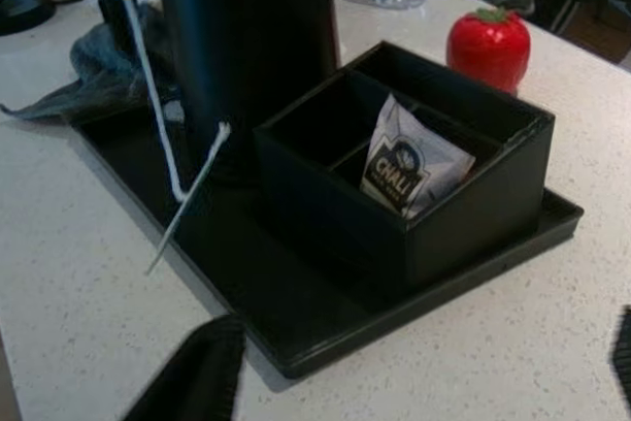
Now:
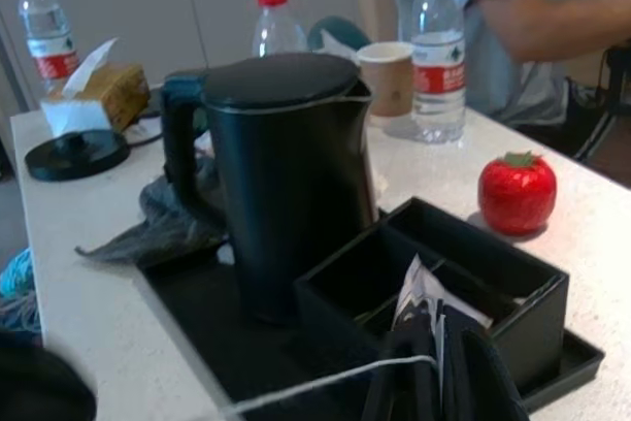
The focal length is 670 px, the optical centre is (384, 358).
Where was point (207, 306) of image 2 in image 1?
[154, 167]
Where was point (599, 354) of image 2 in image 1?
[578, 211]
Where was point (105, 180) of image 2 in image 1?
[28, 39]
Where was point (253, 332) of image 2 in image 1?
[206, 192]
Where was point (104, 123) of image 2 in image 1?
out of view
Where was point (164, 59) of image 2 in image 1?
out of view
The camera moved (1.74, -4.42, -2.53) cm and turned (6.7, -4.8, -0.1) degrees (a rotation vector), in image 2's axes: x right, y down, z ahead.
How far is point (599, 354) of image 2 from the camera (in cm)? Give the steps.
Same point in image 1: (578, 211)
Lens distortion: small
With the camera's turn undone = (578, 211) rotated by (-6.7, 4.8, 0.1) degrees = (636, 289)
Shift in y = 289 - 354 = -65 px
Pixels from centre = 289 - 358 = -69 px
Depth = (focal length · move down - pixels from centre · move ahead) / shift = (670 · (-4.42) - (-69) · (-2.53)) / (-65) = (-2961.4 - 174.57) / (-65) = -3135.97 / (-65) = 48.2 cm
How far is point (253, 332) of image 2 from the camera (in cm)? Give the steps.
Same point in image 1: (206, 192)
Lens distortion: small
With the camera's turn undone = (206, 192) rotated by (-6.7, 4.8, 0.1) degrees = (268, 275)
Shift in y = 275 - 332 = -57 px
Pixels from centre = 275 - 358 = -83 px
Depth = (focal length · move down - pixels from centre · move ahead) / shift = (670 · (-4.42) - (-83) · (-2.53)) / (-57) = (-2961.4 - 209.99) / (-57) = -3171.39 / (-57) = 55.6 cm
